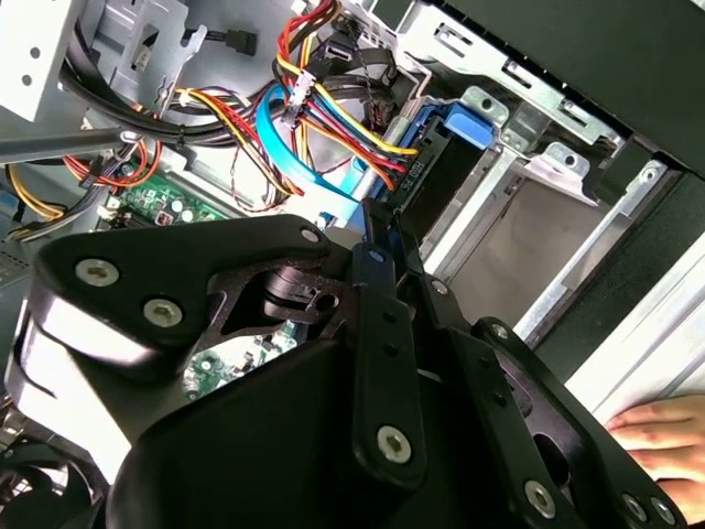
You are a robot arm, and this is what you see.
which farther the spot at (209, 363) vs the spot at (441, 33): spot at (209, 363)
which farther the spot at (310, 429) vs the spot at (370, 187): spot at (370, 187)
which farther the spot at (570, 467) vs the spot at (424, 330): spot at (424, 330)
